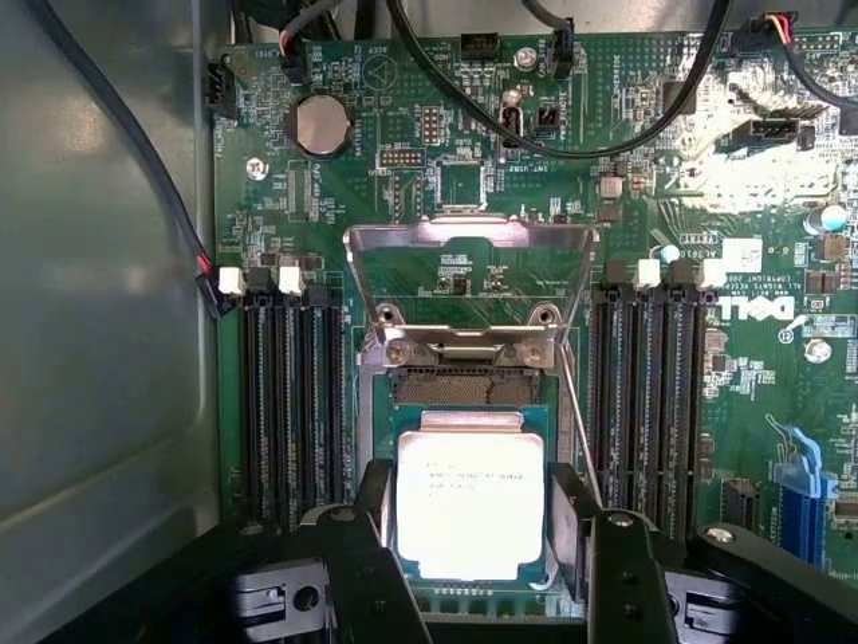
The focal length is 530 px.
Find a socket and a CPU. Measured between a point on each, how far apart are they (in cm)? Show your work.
Socket: pixel (463, 387), depth ≈ 18.2 cm
CPU: pixel (469, 503), depth ≈ 14.0 cm
Difference in the image plane ≈ 2.7 cm
Depth difference = 18.2 - 14.0 = 4.2 cm
Straight-line distance = √(difference in the image plane² + depth difference²) = √(2.7² + 4.2²) = 5.0 cm
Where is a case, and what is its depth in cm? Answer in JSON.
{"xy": [107, 336], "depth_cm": 13.8}
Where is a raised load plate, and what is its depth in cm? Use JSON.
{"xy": [469, 289], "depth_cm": 18.6}
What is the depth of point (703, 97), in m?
0.176
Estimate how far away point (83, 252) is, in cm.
12.8
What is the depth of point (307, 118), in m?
0.181
